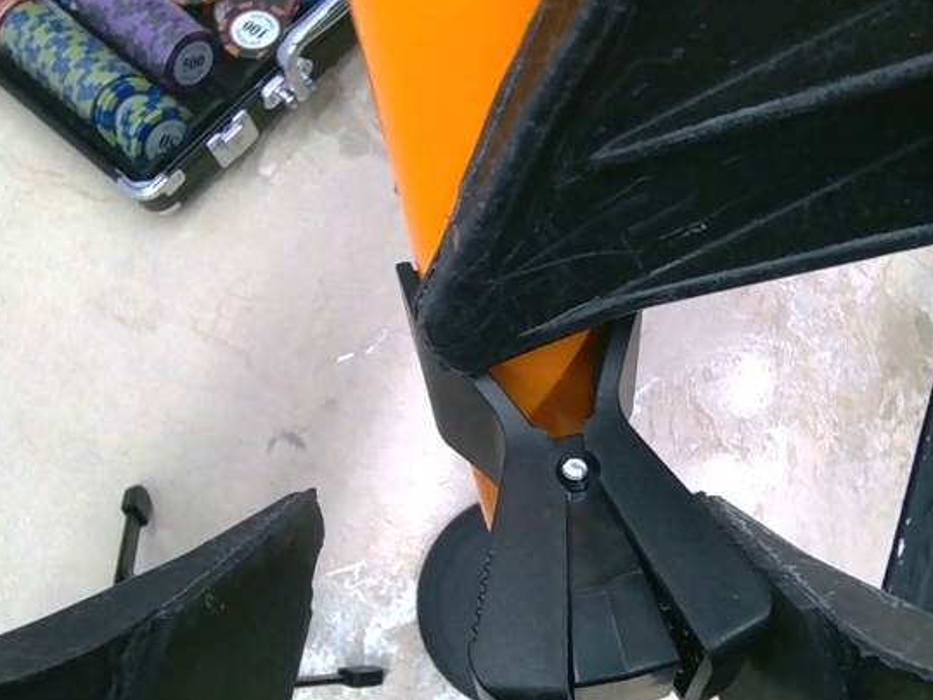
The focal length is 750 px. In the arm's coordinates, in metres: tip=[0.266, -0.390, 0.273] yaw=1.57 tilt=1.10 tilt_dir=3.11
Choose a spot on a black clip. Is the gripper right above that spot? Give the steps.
Black clip: pixel (627, 600)
Spot straight below the gripper: (504, 508)
Error right in the picture ≈ 0.016 m
Error up in the picture ≈ -0.017 m
Picture right, in the arm's axes = (cos(yaw), sin(yaw)) = (cos(1.57), sin(1.57)) = (0.001, 1.000)
Picture up, in the arm's axes = (-sin(yaw), cos(yaw)) = (-1.000, 0.001)
Move = error right × picture right + error up × picture up = 0.016 × (0.001, 1.000) + (-0.017) × (-1.000, 0.001) = (0.017, 0.016) m
Goal = tip + move = (0.266, -0.390) + (0.017, 0.016) = (0.283, -0.374) m
Distance to move = √(0.017² + 0.016²) = 0.023 m
Lined up (within 0.02 m)? 0.023 ≥ 0.02, so no
